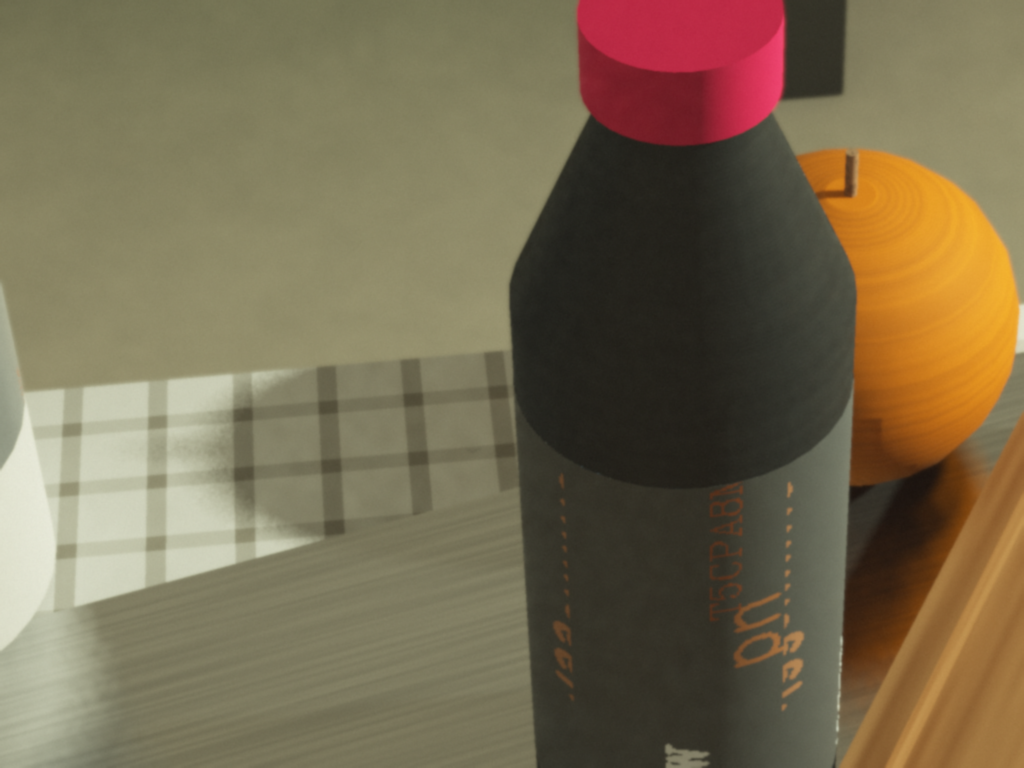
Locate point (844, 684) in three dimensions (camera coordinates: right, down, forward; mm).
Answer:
(63, 57, 554)

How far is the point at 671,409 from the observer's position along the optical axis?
0.437m

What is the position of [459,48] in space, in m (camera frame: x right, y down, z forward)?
(-0.040, -0.253, 2.193)

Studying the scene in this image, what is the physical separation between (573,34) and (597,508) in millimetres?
1767

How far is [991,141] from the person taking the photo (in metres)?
2.080

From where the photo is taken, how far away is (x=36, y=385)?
193.1 cm

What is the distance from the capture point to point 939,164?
6.768ft

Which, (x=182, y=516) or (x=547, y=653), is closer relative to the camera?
(x=547, y=653)

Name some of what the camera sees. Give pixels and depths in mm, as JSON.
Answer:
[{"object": "bottle", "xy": [683, 409], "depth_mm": 436}]

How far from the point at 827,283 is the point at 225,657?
0.176 meters

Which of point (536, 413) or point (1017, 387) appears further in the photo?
point (1017, 387)

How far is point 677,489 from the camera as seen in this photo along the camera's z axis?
0.448m

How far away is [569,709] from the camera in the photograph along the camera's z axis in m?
0.496

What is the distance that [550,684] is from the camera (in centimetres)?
49.8

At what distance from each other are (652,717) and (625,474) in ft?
0.182

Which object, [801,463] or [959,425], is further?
[959,425]

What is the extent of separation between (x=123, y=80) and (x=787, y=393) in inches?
70.41

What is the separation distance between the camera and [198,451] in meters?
0.611
